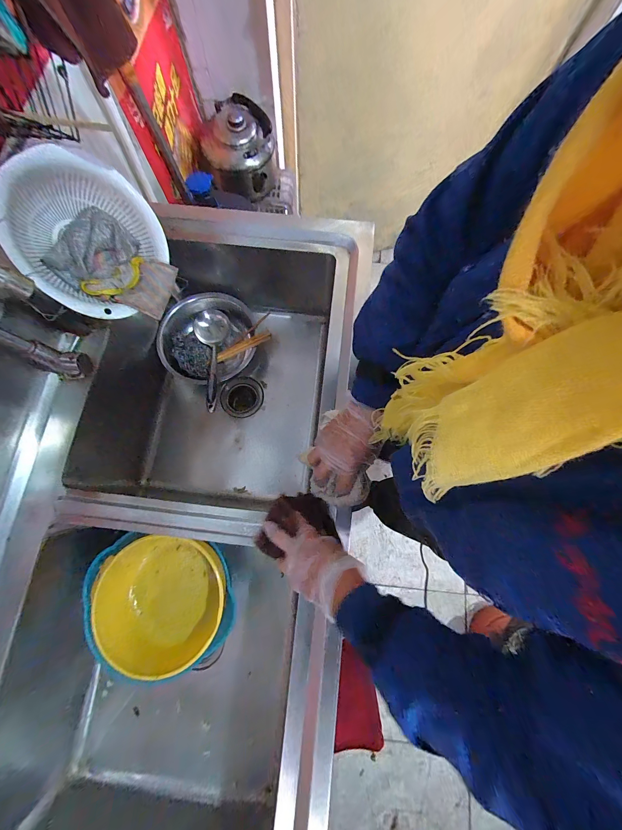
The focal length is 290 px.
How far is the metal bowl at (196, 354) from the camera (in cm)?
72.8
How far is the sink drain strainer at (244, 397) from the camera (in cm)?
73.2
